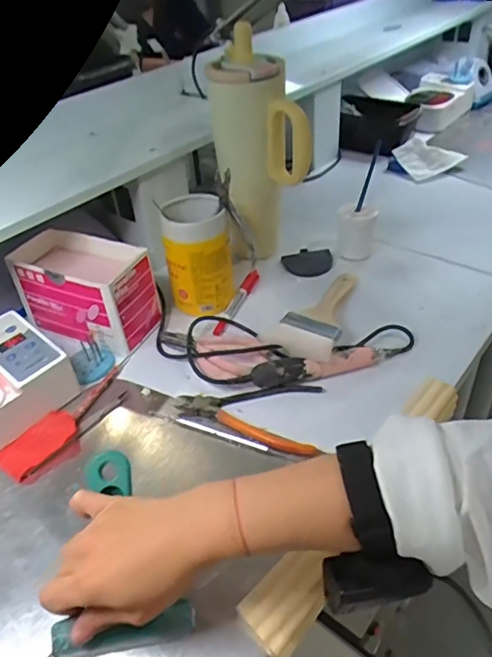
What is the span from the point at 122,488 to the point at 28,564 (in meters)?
0.11

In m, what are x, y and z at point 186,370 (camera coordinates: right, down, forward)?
(-0.068, 0.047, 0.585)

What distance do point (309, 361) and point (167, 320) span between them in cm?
20.6

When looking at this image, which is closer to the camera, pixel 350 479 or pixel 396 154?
pixel 350 479

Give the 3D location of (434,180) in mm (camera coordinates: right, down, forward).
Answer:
(310, -243, 853)

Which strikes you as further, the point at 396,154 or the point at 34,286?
the point at 396,154

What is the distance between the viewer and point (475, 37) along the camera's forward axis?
1087 mm

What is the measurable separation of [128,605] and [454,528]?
0.698ft

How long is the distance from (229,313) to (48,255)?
9.68 inches

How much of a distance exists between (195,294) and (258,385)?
152 mm

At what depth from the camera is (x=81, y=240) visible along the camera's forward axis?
0.64 m

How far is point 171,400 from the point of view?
55.1 centimetres

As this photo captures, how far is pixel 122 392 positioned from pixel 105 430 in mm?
51

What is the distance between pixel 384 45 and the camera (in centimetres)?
106.9

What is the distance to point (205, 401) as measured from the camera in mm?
543

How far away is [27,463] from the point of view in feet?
1.64

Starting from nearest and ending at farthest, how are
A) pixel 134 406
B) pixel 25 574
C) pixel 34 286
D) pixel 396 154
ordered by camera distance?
pixel 25 574 < pixel 134 406 < pixel 34 286 < pixel 396 154

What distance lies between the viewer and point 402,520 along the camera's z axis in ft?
1.02

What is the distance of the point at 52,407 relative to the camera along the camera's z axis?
0.55 m

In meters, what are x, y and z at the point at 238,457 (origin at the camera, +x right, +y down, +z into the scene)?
(-0.007, 0.124, 0.499)

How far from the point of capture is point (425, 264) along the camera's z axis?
68.9 cm

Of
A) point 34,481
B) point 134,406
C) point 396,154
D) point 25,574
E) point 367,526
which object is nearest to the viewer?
point 367,526

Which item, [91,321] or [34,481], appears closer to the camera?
[34,481]
